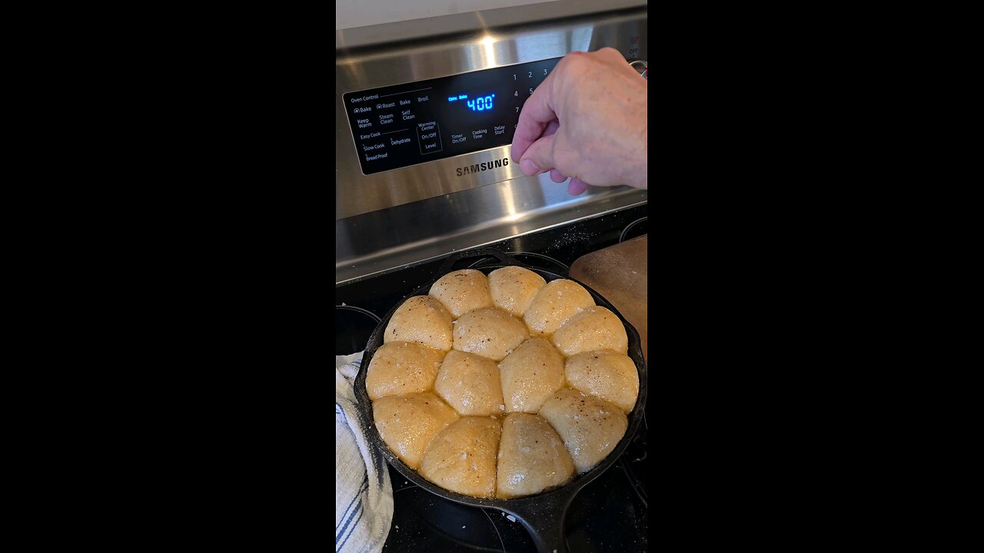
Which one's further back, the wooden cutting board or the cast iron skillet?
Farther: the wooden cutting board
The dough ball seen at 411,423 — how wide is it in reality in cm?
Probably around 7.7 cm.
